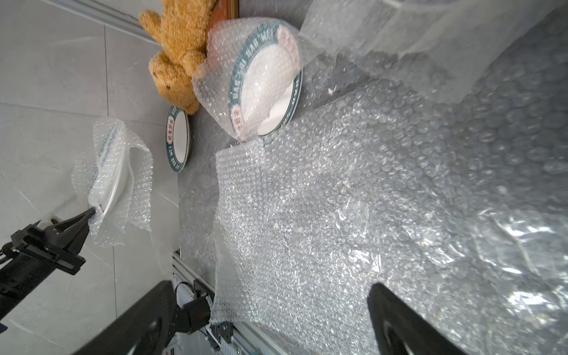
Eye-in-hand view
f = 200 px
Operator question: is the bubble wrap sheet @ 409,193 to the gripper's left in this view? Answer: nope
Give the along-axis distance from the fingertip plane to the bubble wrap sheet @ 409,193. Reply in plain English. Answer: Looking down the gripper's axis, the fingertips are behind the bubble wrap sheet @ 409,193 by 4 inches.
